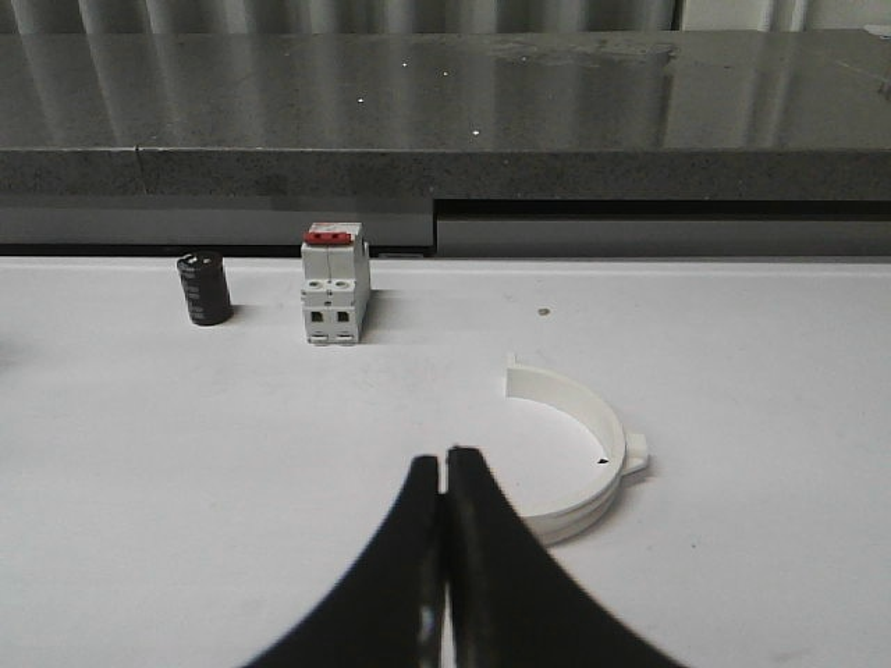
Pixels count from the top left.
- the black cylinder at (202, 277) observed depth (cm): 47.5
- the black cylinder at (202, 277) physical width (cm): 2.8
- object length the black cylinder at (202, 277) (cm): 5.2
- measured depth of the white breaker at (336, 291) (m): 0.450
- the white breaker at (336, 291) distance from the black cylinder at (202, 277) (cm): 9.9
